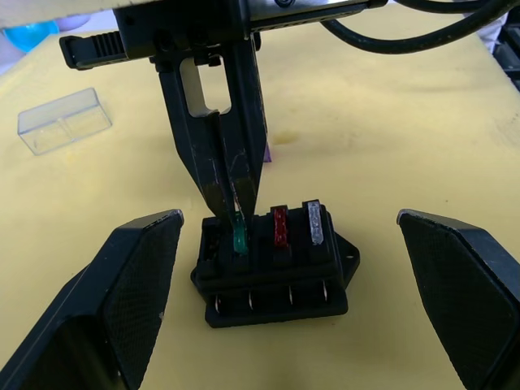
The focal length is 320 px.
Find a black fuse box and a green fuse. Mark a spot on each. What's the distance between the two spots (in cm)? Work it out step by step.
Black fuse box: pixel (298, 266), depth ~ 13.2 cm
Green fuse: pixel (239, 229), depth ~ 13.8 cm
Difference in the image plane ~ 2.9 cm
Depth difference = 13.8 - 13.2 = 0.6 cm
Distance = sqrt(difference in the image plane**2 + depth difference**2) = sqrt(2.9**2 + 0.6**2) = 3.0 cm
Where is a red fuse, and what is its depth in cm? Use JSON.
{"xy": [280, 213], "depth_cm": 14.3}
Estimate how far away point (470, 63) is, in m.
0.258
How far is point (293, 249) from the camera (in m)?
0.137
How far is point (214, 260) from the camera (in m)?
0.140
